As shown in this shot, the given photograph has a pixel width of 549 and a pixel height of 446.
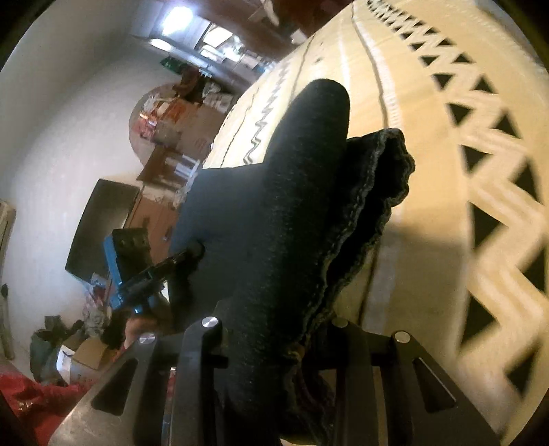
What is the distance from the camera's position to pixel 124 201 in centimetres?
140.1

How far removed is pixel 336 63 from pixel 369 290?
0.556m

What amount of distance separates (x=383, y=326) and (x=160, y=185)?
6.589 feet

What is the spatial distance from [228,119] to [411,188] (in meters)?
1.201

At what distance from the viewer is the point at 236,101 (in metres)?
1.986

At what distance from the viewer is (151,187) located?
167.5 centimetres

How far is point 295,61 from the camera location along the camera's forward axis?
727 millimetres

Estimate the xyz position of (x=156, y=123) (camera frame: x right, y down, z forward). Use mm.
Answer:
(-1061, -959, 1538)

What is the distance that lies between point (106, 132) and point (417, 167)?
2.435 metres

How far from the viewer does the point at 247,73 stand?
2176mm

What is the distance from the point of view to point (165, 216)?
1.482 meters

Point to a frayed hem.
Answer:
(374, 220)

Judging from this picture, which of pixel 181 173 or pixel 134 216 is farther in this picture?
pixel 181 173

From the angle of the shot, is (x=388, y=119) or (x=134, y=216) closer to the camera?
(x=388, y=119)

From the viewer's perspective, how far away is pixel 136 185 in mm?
1598

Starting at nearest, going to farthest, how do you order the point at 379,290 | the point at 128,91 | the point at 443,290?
the point at 443,290, the point at 379,290, the point at 128,91

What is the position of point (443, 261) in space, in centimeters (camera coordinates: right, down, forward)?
(13.8, 2.6, 13.0)

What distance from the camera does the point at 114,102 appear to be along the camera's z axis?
1.545 m
